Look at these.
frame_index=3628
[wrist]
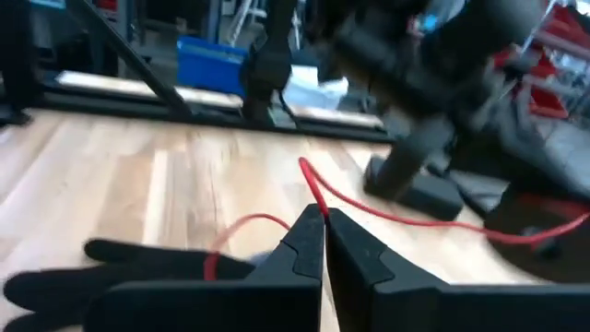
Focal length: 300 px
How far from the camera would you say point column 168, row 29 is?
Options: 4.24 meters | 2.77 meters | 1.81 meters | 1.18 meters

2.77 meters

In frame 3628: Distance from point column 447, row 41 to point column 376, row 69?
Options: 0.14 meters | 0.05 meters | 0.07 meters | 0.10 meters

0.05 meters

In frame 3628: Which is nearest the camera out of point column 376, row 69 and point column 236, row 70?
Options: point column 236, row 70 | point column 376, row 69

point column 376, row 69

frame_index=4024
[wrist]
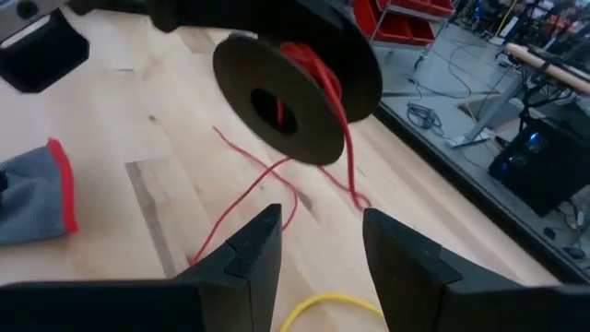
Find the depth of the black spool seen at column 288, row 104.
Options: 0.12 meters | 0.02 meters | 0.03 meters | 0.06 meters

0.12 meters

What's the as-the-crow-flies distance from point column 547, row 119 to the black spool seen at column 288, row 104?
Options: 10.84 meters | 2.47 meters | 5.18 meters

2.47 meters

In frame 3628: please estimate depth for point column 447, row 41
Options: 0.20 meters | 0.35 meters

0.20 meters

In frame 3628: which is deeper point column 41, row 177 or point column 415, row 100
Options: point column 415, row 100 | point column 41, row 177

point column 41, row 177

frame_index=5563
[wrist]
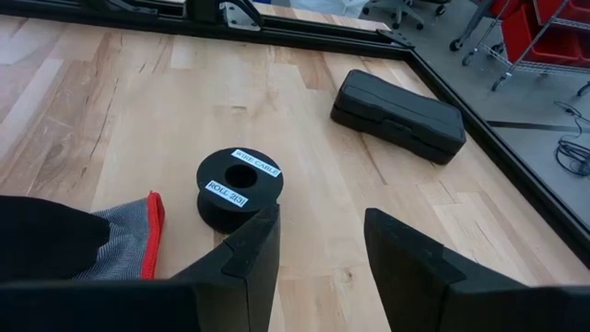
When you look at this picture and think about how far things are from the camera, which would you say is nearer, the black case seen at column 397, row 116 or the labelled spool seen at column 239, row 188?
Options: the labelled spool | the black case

the labelled spool

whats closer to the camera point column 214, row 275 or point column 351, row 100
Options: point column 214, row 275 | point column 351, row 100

point column 214, row 275

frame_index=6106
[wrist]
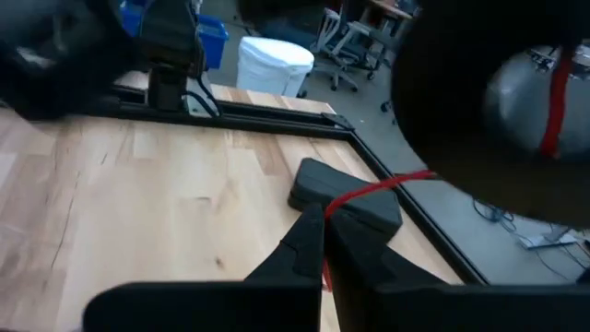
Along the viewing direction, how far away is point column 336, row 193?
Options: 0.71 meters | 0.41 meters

0.41 meters

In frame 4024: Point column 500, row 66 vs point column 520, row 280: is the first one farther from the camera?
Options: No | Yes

Yes

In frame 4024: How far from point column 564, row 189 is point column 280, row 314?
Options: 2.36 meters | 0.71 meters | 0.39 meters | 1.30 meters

2.36 meters

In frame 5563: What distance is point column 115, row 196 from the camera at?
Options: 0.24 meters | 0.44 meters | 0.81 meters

0.24 meters

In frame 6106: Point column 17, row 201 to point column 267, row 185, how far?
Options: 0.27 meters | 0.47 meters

0.27 meters

